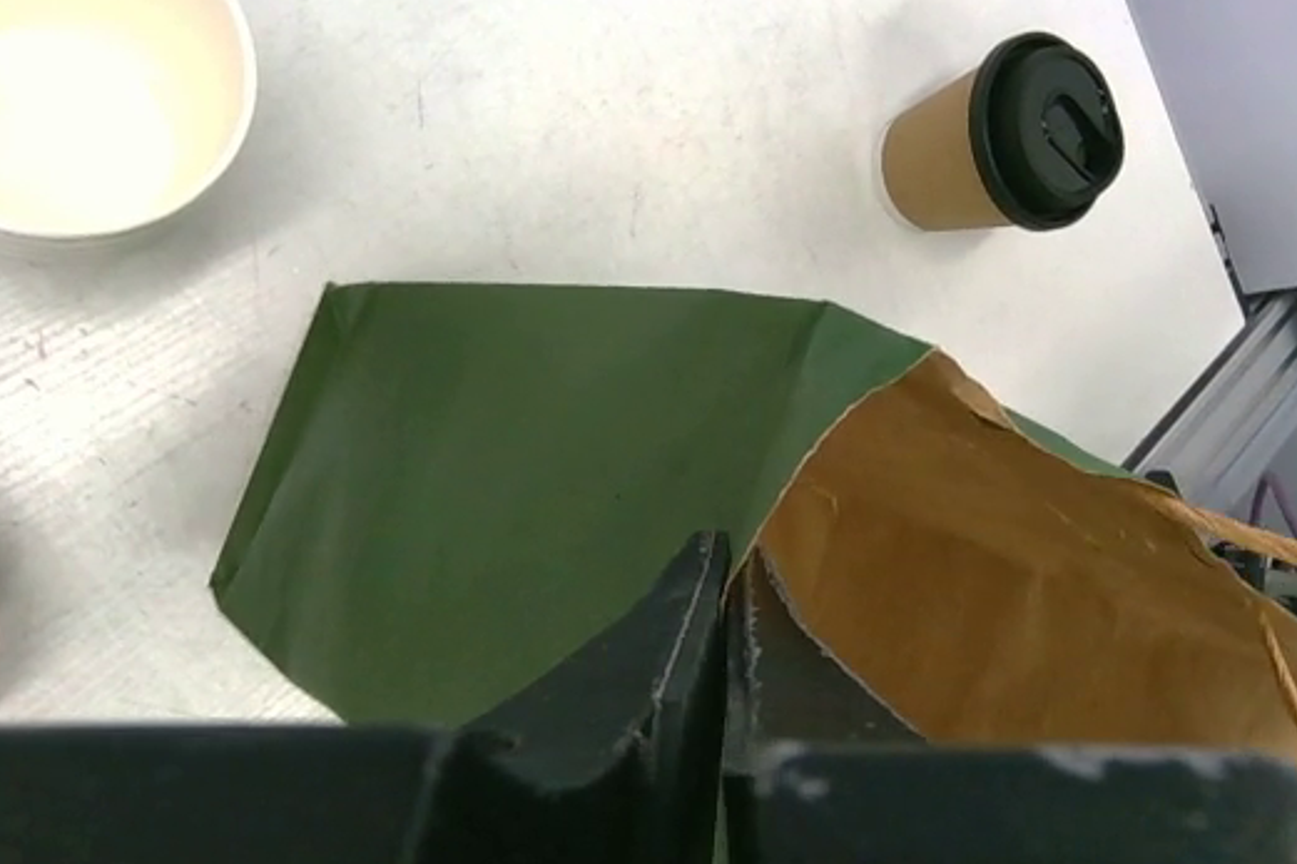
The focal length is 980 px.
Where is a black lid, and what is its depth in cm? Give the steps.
Location: (1046, 125)
Endpoints: (1013, 38), (1073, 220)
Size in pixels = sqrt((1073 - 1013)^2 + (220 - 38)^2) = 192 px
Actual size ≈ 8.6 cm
Distance = focal length * actual size / size in pixels = 980 * 8.6 / 192 = 43.9 cm
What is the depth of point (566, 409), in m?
0.191
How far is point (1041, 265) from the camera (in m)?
0.586
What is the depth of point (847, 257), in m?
0.507
